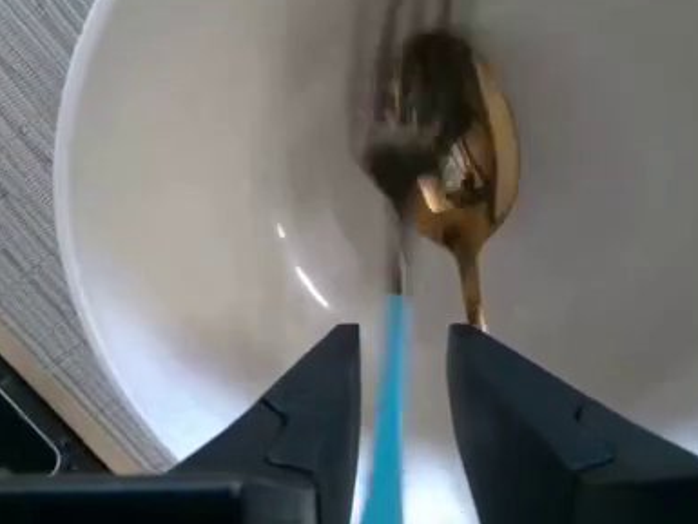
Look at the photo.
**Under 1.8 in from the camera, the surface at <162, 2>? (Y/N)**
N

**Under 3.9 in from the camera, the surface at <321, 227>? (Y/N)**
N

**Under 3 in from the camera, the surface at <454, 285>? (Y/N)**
N

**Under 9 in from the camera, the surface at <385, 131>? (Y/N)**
Y

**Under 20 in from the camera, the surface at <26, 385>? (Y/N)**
Y

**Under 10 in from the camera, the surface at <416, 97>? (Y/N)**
Y

